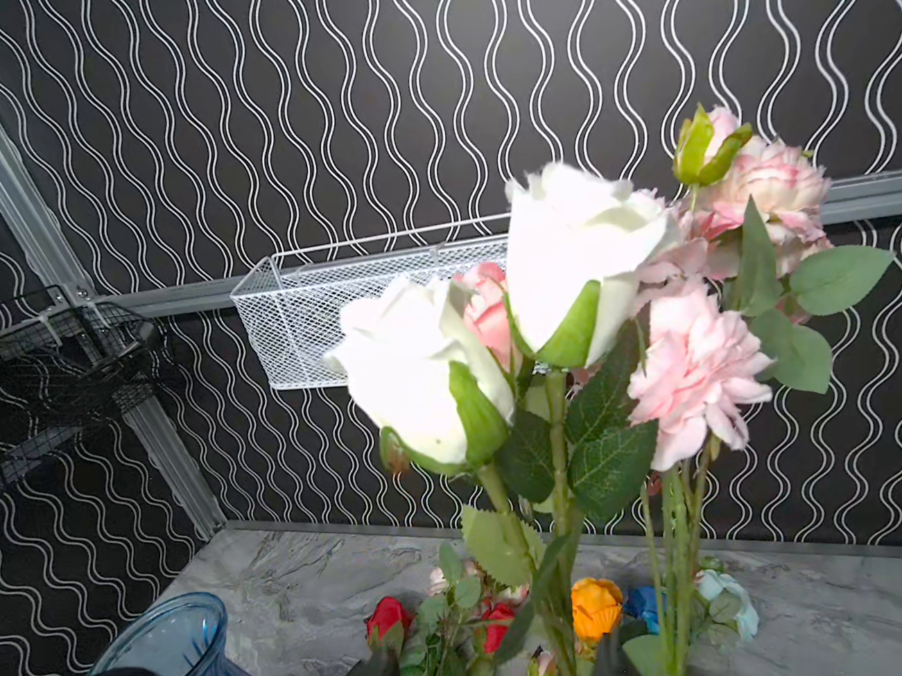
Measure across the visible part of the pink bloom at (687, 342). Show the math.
True size ≈ 5.3 cm
Edges: (671, 283), (712, 431)
Size in the image = √((712 − 671)² + (431 − 283)²) = 154 px
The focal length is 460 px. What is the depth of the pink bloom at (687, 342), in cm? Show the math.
Depth = focal length × true size / size in the image = 460 × 5.3 / 154 = 15.8 cm
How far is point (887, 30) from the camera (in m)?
0.375
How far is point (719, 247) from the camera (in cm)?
23.6
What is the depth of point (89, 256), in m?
0.673
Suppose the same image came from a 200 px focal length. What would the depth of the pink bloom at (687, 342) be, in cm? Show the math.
Depth = focal length × true size / size in the image = 200 × 5.3 / 154 = 6.9 cm
